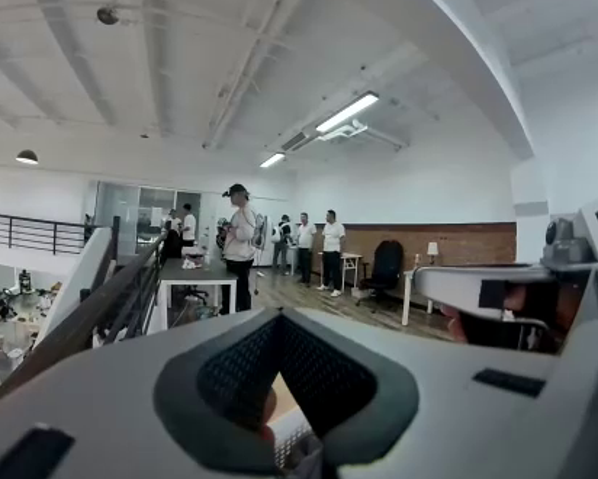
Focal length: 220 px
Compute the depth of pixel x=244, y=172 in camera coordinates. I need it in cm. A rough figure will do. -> 576
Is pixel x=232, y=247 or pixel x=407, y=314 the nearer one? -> pixel x=232, y=247
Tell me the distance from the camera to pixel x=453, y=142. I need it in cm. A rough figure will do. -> 283
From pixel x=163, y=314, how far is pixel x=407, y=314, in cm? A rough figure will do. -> 294
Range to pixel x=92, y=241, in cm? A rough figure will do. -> 335
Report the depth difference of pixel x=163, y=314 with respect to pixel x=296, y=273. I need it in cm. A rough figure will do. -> -380
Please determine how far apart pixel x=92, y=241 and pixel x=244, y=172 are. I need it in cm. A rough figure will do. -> 411
